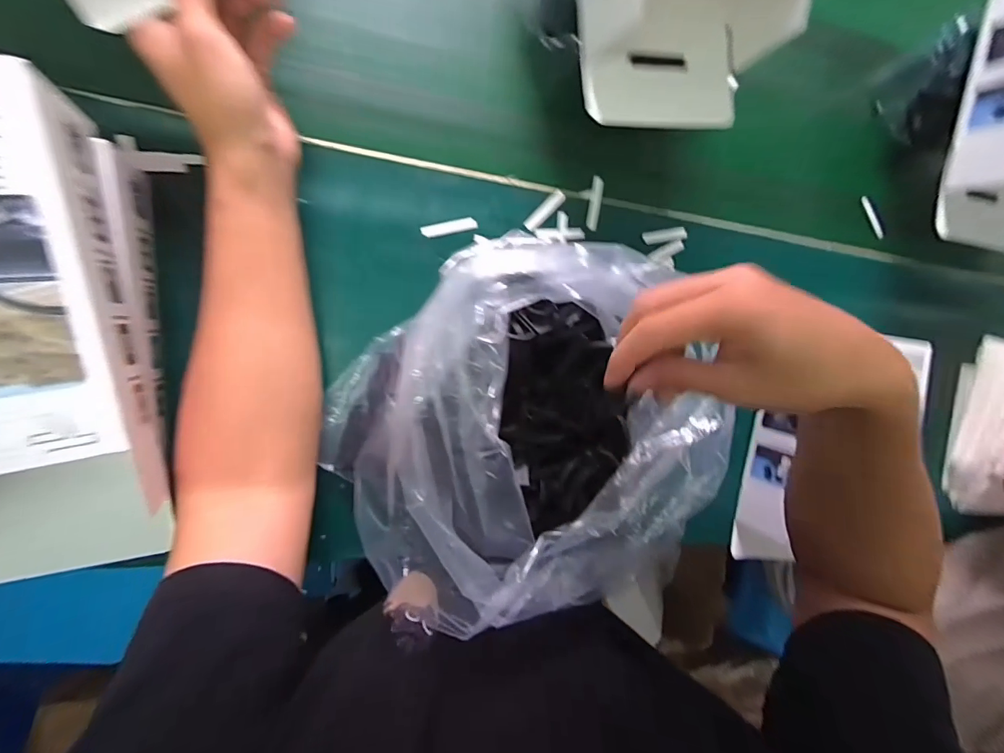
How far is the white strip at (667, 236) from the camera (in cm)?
43.4
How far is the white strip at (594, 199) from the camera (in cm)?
41.3
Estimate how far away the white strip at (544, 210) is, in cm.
40.0
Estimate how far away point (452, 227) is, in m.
0.380
